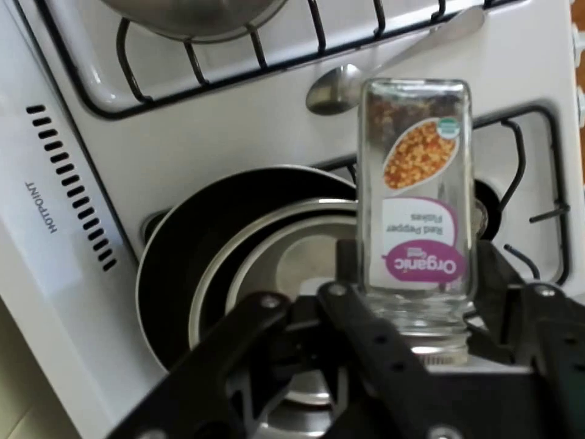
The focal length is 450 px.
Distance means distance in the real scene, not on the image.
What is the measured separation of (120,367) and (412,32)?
424 mm

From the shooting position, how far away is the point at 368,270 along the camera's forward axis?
152 mm

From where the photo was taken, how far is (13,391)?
422mm

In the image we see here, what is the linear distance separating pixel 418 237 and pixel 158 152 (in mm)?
348

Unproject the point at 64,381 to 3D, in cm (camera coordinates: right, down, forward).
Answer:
(-19.8, 14.1, 40.8)

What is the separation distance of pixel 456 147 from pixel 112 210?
39.1 cm

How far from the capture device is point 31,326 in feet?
1.275

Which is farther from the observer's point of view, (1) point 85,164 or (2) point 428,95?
(1) point 85,164

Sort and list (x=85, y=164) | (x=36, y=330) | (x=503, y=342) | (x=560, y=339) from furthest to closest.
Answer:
1. (x=85, y=164)
2. (x=36, y=330)
3. (x=503, y=342)
4. (x=560, y=339)

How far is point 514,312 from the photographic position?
122 mm

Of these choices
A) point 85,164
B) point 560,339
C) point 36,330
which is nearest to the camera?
point 560,339

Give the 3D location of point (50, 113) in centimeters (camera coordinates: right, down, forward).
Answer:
(-21.0, -9.3, 41.0)

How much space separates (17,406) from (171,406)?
42.3 cm

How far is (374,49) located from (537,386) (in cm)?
39.0

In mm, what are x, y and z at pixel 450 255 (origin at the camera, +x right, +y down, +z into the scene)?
(54, 12, 150)

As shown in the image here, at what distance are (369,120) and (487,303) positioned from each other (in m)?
0.075

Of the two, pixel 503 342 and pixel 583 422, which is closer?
pixel 583 422

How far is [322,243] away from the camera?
44.1cm

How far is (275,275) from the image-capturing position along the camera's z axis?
447mm

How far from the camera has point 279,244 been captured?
1.394 feet

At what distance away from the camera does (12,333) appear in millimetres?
444

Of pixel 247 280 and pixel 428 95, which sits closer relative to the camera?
pixel 428 95

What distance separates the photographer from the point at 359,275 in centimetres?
15.3
